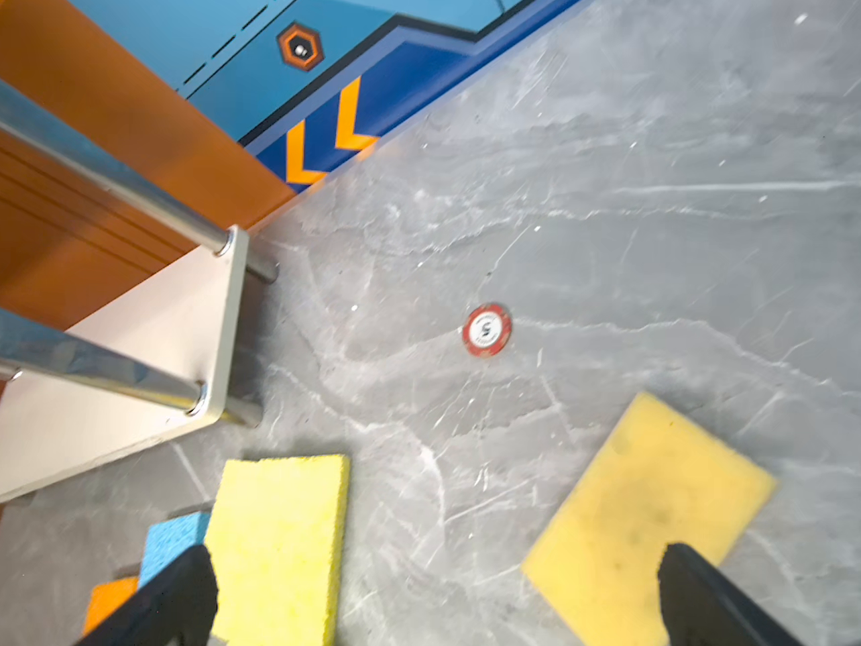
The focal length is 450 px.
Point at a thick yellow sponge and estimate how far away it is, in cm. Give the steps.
Position in the image: (667, 488)
Opposite edges: (574, 631), (710, 435)
Size in the image = √((710 - 574)² + (631 - 435)²) = 239 px
Physical size ≈ 11.4 cm
Depth = focal length · physical size / size in the image = 450 · 11.4 / 239 = 21.5 cm
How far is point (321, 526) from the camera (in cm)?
33.3
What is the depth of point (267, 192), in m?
0.596
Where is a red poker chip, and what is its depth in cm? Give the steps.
Position in the image: (488, 326)
Opposite edges: (486, 304), (486, 357)
Size in the image = 357 - 304 = 53 px
Physical size ≈ 3.9 cm
Depth = focal length · physical size / size in the image = 450 · 3.9 / 53 = 33.1 cm
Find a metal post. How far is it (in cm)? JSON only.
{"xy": [37, 343], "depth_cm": 30.3}
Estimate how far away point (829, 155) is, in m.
0.265
